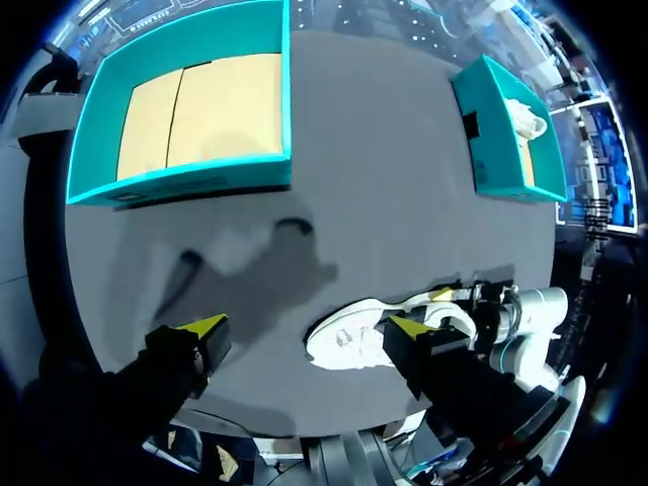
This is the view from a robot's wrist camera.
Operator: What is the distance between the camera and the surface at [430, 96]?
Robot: The depth of the surface at [430, 96] is 33.6 centimeters.
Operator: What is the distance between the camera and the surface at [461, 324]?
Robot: The depth of the surface at [461, 324] is 29.3 centimeters.
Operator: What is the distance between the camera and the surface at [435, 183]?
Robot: The depth of the surface at [435, 183] is 35.6 centimeters.
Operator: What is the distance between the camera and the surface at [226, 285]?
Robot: The depth of the surface at [226, 285] is 33.1 centimeters.
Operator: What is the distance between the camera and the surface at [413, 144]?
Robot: The depth of the surface at [413, 144] is 34.3 centimeters.
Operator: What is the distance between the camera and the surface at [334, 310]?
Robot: The depth of the surface at [334, 310] is 35.8 centimeters.
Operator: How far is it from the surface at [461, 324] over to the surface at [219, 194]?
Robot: The direct distance between the surface at [461, 324] and the surface at [219, 194] works out to 46.6 centimeters.
